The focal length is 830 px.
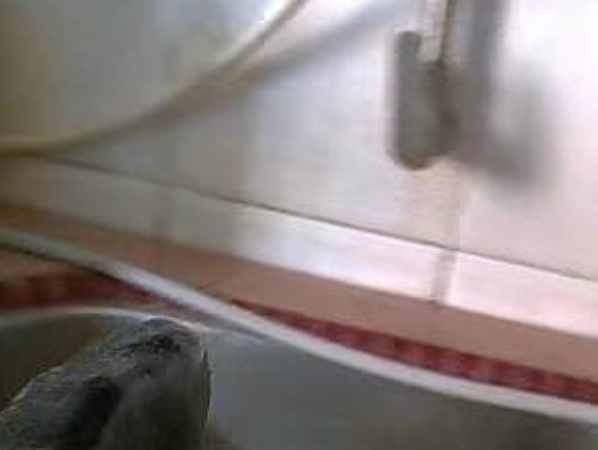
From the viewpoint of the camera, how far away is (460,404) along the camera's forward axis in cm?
41.6

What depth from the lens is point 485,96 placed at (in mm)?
461

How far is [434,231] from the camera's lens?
49.0 centimetres

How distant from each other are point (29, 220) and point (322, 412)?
228 mm

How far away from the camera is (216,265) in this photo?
20.14 inches

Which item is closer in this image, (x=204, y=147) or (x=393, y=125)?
(x=393, y=125)

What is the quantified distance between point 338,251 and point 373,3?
0.146 metres

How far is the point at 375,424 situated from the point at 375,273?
0.106 meters

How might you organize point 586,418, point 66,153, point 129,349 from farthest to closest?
point 66,153
point 586,418
point 129,349

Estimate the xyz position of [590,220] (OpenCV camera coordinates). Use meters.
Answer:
(0.169, -0.003, 0.462)

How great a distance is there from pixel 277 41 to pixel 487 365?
0.218 m

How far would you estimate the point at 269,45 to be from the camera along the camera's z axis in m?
0.486

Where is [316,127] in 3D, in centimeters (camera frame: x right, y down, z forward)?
(1.1, -5.7, 49.3)

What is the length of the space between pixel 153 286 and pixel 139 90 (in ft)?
0.415

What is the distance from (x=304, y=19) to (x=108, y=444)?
16.87 inches

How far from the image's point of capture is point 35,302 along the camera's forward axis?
45.3 cm

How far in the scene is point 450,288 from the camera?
496 millimetres

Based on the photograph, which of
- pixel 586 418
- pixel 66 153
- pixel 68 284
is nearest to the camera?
pixel 586 418

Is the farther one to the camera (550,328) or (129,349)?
(550,328)

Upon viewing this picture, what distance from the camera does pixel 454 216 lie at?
0.484 m

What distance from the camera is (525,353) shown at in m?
0.448

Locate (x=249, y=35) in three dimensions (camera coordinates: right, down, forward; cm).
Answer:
(-2.7, -10.7, 48.6)

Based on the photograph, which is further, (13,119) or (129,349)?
(13,119)
